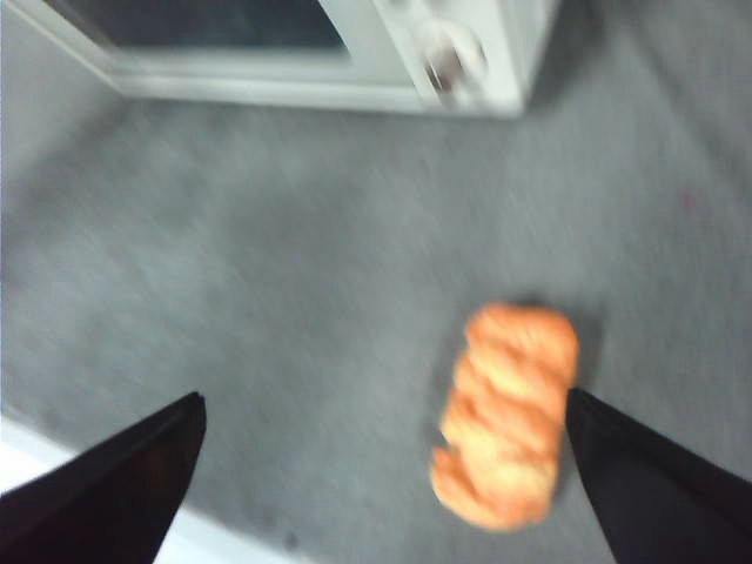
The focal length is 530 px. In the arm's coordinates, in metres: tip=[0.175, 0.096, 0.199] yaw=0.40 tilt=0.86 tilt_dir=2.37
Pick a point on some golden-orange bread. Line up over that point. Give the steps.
Golden-orange bread: at (508, 415)
Where the gripper would land: (514, 457)
Offset right in the image ≈ -0.001 m
Offset up in the image ≈ 0.019 m
Image right, in the arm's axes = (cos(yaw), sin(yaw)) = (cos(0.40), sin(0.40)) = (0.921, 0.389)
Image up, in the arm's axes = (-sin(yaw), cos(yaw)) = (-0.389, 0.921)
Move = offset right · image right + offset up · image up = -0.001 · (0.921, 0.389) + 0.019 · (-0.389, 0.921) = (-0.008, 0.017) m
Target = tip + move = (0.175, 0.096) + (-0.008, 0.017) = (0.167, 0.113) m
Distance to move = √((-0.008)² + 0.017²) = 0.019 m
Lined up before the move (within 0.02 m)? 0.019 < 0.02, so yes
